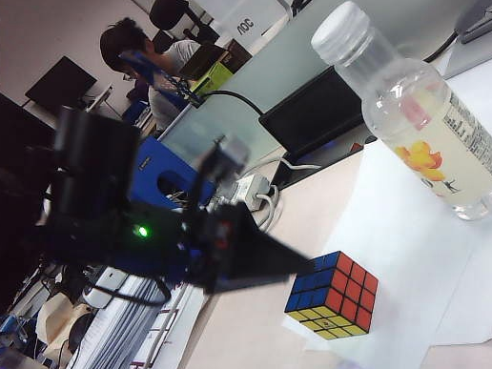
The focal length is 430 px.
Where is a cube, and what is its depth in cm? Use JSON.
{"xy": [331, 299], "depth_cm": 37.5}
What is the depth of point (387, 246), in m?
0.446
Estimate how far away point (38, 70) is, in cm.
411.5
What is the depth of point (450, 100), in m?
0.318
